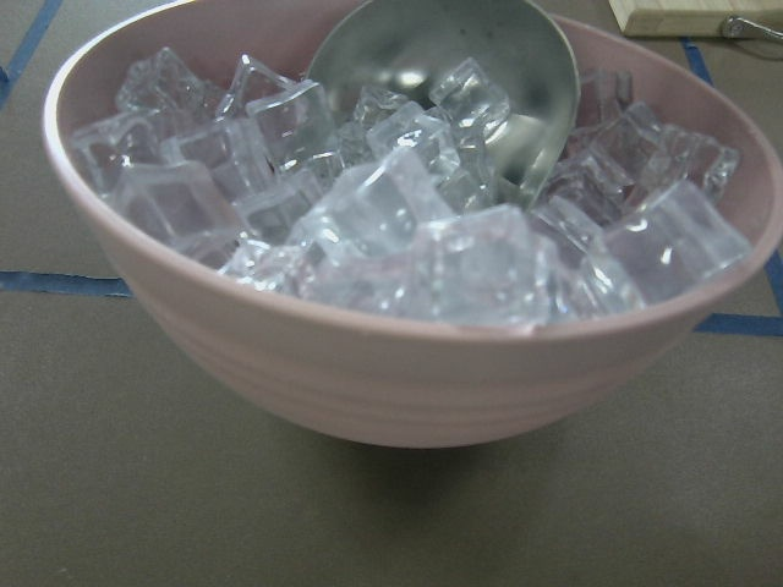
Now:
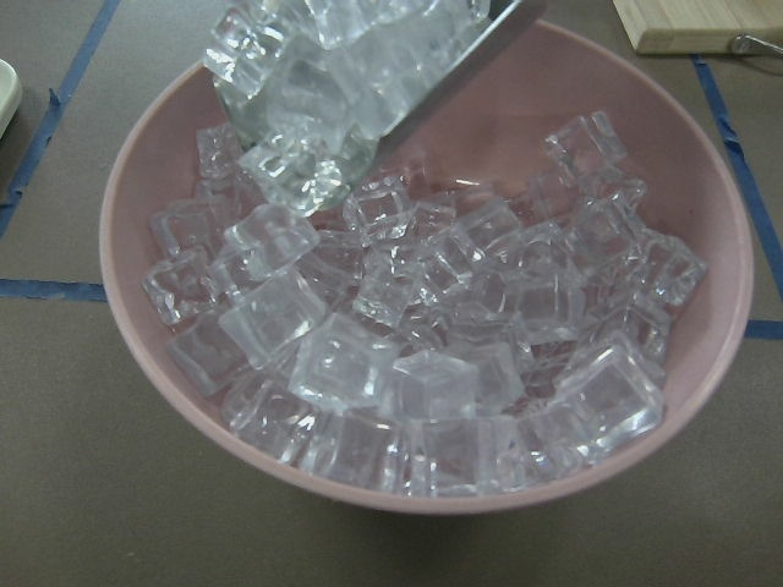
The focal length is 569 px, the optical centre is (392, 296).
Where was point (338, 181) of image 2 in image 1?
moved
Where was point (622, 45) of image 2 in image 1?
[609, 27]
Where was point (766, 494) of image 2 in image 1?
[756, 501]
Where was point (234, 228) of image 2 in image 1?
moved
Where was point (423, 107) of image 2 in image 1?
moved
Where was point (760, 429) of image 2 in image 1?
[750, 432]
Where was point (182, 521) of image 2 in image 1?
[123, 532]
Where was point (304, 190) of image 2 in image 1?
moved
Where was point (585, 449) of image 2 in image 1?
moved
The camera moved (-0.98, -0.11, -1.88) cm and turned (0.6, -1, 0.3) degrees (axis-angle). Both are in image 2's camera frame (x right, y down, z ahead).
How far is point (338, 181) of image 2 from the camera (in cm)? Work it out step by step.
Same point in image 1: it moved, so can't triangulate
Depth ≈ 16.6 cm
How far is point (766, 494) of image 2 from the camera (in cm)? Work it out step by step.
Same point in image 1: (756, 501)
Lens distortion: small
Corrected for the turn = (756, 501) rotated by (-0.6, 1, -0.3) degrees = (773, 508)
Disparity in y = 508 - 494 = 14 px
Pixels from centre = 508 - 296 = 212 px
Depth = (focal length · move down - pixels from centre · move ahead) / disparity = (569 · (-0.11) - 212 · (-1.88)) / 14 = (-62.59 - (-398.56)) / 14 = 335.97 / 14 = 24.0 cm
